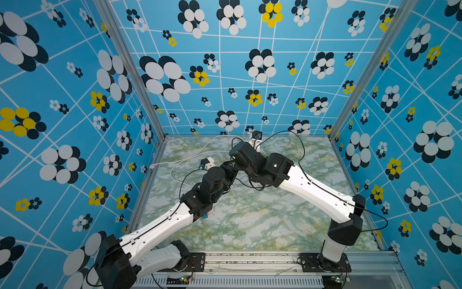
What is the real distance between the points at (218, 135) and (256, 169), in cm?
76.4
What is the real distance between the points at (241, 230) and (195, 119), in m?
0.74
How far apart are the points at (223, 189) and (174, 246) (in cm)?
28.6
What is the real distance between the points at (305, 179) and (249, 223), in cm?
50.5
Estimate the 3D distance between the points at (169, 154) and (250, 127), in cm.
56.4
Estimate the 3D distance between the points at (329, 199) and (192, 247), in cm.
63.6
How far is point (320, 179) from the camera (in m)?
1.01
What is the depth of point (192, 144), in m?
1.19
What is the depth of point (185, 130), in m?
1.24
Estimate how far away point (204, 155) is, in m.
1.13
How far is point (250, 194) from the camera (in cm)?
95.6
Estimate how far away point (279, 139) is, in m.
1.21
